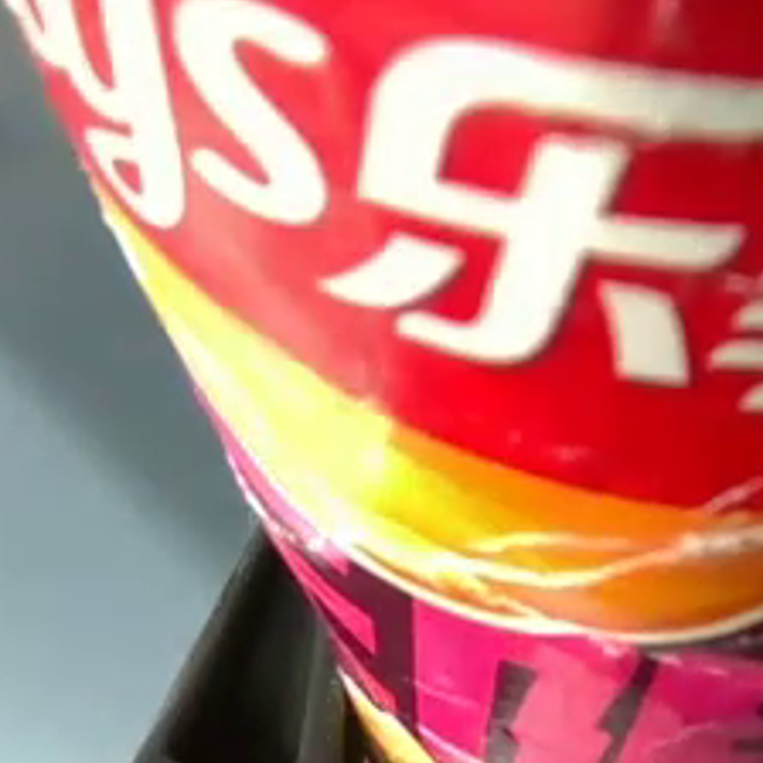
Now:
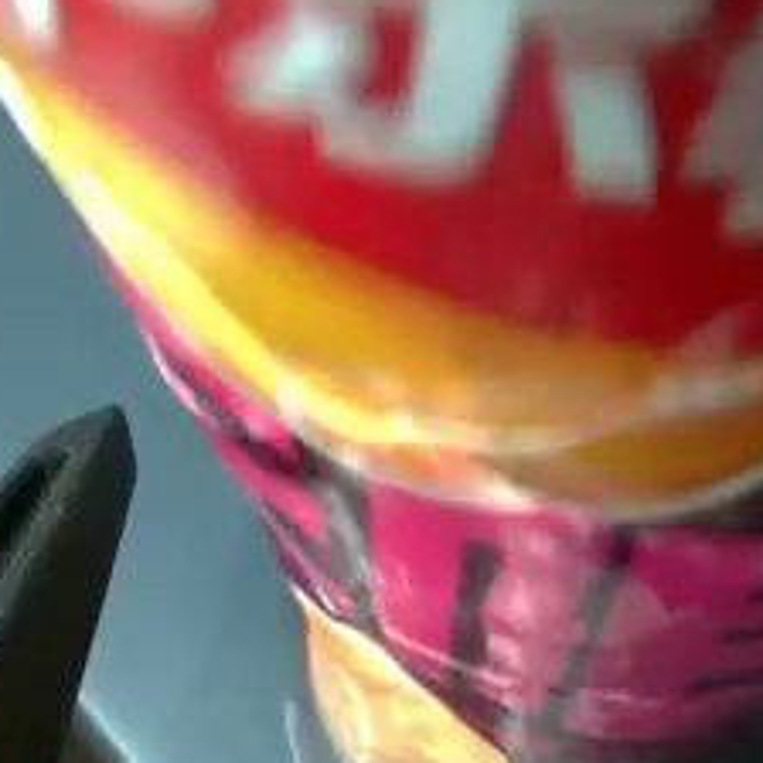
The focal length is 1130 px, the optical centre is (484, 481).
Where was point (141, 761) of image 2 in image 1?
out of view
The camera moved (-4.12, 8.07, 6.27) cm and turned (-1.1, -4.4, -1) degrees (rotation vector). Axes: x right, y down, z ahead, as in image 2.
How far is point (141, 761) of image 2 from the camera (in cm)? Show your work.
Same point in image 1: out of view, so can't triangulate
Estimated depth ~ 19.3 cm
